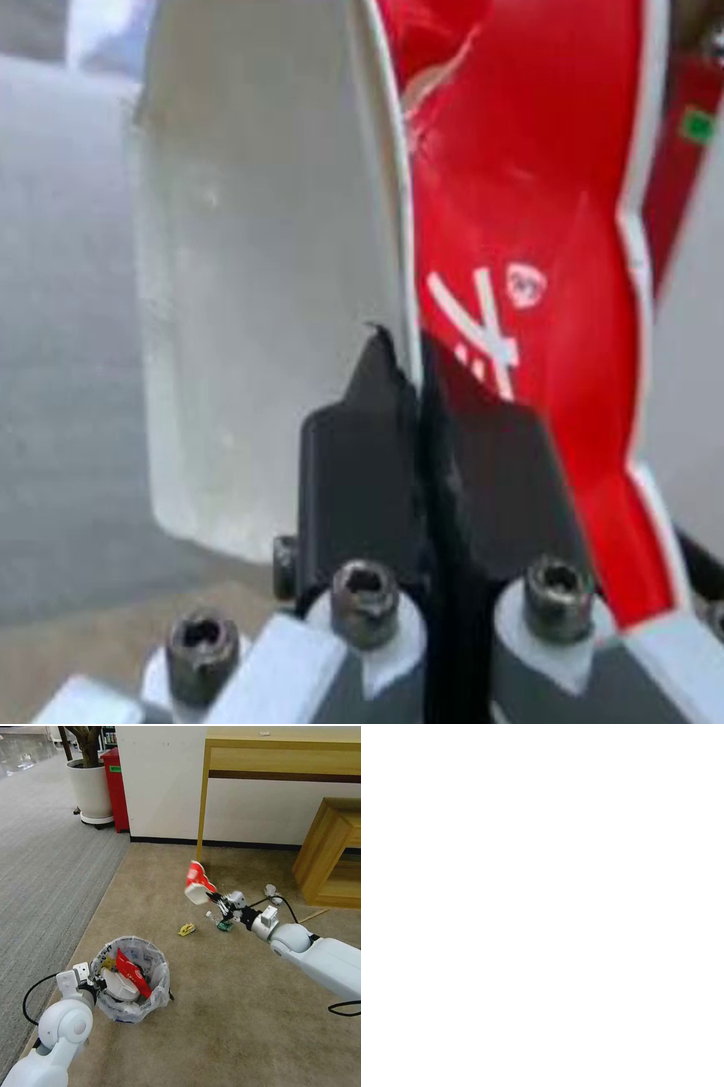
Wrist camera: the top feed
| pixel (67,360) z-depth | 119.3 centimetres. |
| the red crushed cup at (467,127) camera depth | 15.6 centimetres. |
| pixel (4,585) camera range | 79.7 centimetres. |
